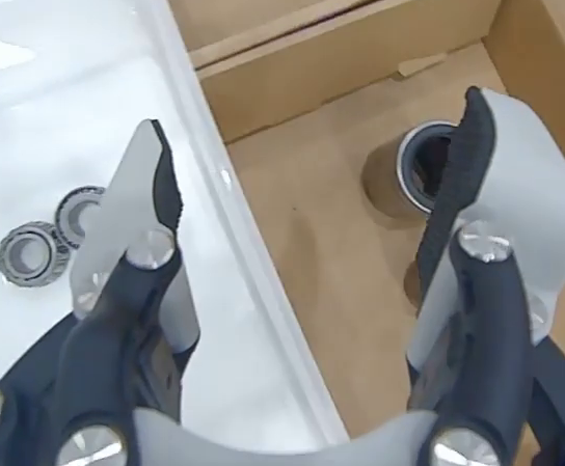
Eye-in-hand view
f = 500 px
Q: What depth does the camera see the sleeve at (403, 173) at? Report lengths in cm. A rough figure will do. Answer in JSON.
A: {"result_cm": 25}
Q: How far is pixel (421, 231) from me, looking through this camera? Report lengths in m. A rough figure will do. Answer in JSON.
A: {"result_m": 0.32}
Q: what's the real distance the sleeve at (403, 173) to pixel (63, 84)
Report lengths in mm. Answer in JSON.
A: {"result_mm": 218}
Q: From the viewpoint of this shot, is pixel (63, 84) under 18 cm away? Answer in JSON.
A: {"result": false}
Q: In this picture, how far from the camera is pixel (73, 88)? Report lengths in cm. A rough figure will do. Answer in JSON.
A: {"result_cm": 31}
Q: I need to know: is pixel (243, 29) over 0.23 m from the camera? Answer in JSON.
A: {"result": true}
